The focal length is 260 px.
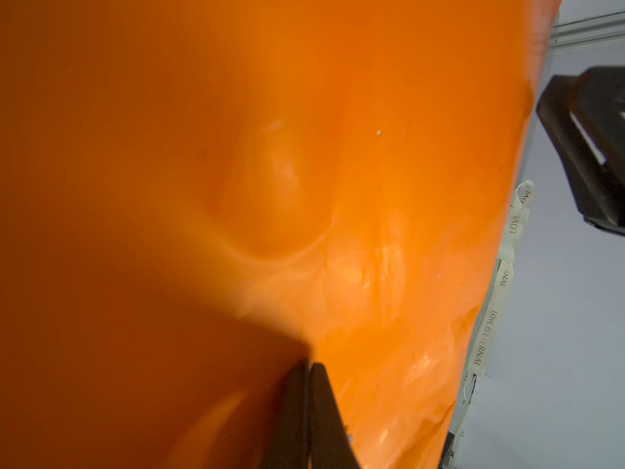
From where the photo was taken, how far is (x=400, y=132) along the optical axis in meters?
0.080

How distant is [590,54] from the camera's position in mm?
523

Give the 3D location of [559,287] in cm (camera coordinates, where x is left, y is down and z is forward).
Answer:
(-52.0, 10.3, 57.9)

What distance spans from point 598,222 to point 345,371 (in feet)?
0.515

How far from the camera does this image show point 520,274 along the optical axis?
2.038 ft

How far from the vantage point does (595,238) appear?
21.17 inches

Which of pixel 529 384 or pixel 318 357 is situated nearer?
pixel 318 357

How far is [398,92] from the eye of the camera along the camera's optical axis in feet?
0.243

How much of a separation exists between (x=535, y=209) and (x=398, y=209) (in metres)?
0.676

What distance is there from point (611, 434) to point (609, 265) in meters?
0.317

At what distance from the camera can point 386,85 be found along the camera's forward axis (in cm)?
7.1

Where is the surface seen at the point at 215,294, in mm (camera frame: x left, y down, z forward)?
(24, 14, 63)

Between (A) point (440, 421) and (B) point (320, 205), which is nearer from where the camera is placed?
(B) point (320, 205)

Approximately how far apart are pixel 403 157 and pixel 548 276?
703 mm

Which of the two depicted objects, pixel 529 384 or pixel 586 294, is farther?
pixel 529 384

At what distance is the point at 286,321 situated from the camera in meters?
0.081

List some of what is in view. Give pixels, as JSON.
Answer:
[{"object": "ribbon", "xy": [485, 337]}]

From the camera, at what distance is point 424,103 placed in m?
0.083
